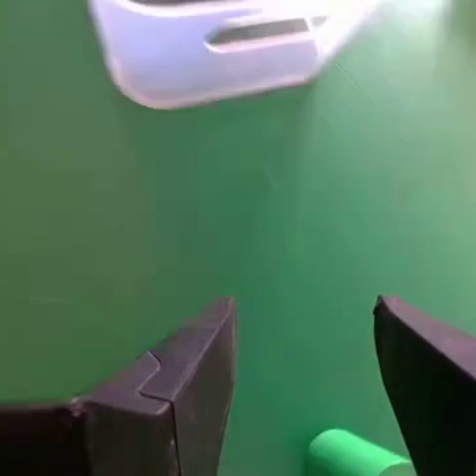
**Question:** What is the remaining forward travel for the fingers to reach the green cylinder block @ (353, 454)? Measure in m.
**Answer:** 0.046

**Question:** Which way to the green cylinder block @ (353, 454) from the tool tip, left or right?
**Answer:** right

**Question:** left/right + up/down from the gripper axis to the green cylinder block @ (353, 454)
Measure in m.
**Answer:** right by 0.025, down by 0.097

